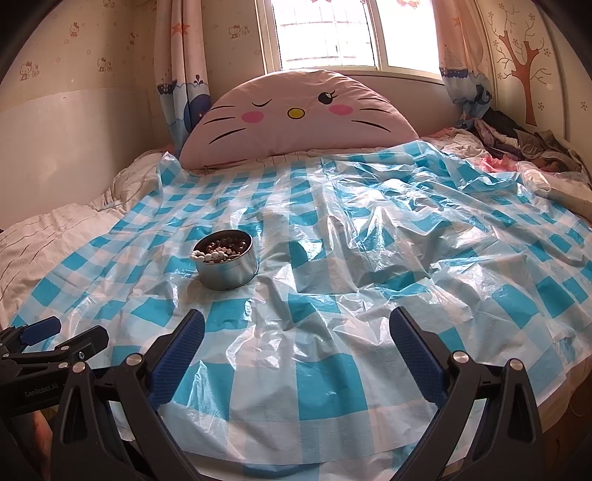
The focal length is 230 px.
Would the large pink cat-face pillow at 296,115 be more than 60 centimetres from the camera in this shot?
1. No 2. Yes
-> 2.
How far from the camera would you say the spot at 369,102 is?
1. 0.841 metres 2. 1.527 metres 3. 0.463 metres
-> 1.
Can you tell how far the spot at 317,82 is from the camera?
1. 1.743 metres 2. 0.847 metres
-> 2.
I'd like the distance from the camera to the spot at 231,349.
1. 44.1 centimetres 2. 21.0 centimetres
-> 2.
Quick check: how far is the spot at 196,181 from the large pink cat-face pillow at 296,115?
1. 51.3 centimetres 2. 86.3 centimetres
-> 1.
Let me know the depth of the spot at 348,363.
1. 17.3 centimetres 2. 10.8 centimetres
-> 1.
